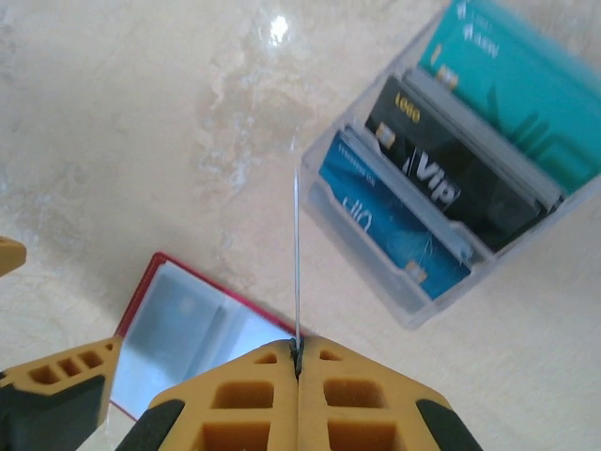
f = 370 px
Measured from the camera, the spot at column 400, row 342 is 21.0 centimetres away.
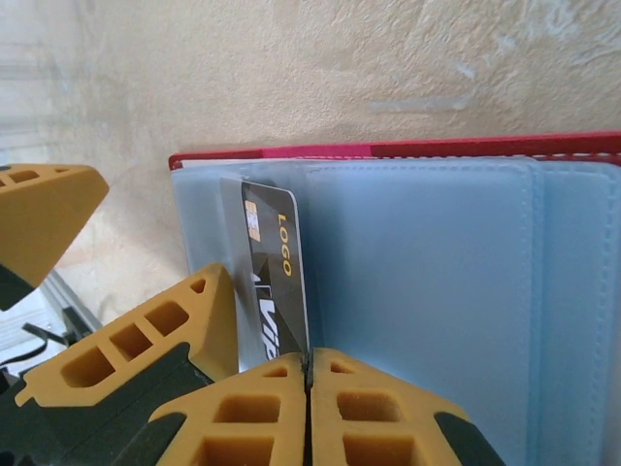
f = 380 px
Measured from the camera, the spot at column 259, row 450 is 6.0 centimetres away.
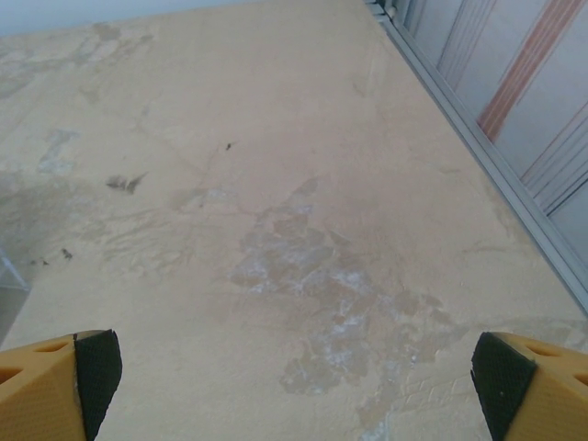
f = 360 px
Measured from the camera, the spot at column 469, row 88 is 41.6 centimetres away.
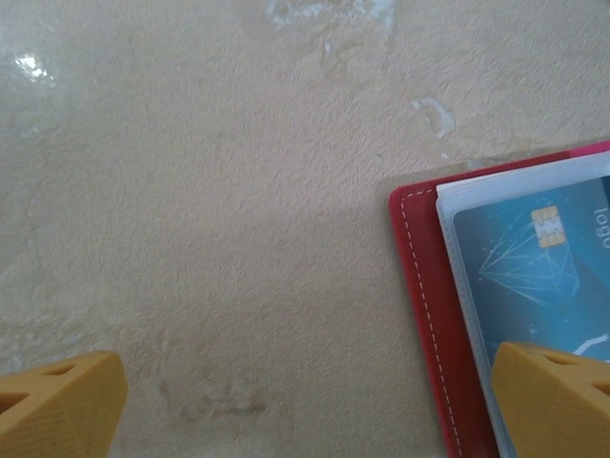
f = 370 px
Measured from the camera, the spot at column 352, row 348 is 11.0 centimetres away.
